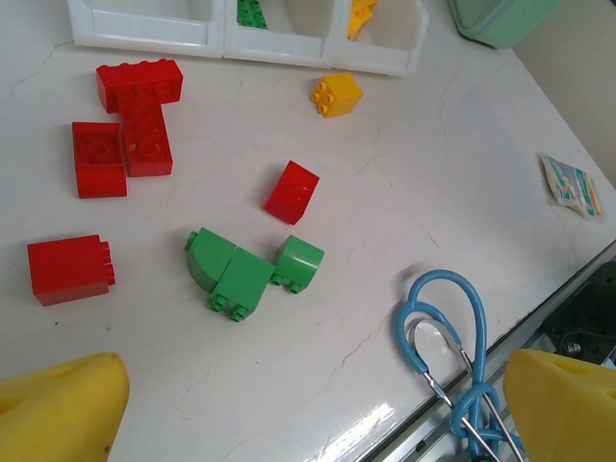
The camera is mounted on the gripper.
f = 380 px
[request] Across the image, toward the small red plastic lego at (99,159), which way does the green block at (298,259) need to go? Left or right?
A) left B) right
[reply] A) left
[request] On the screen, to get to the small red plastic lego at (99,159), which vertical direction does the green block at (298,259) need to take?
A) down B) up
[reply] B) up
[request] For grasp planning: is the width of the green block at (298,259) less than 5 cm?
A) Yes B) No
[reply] A) Yes
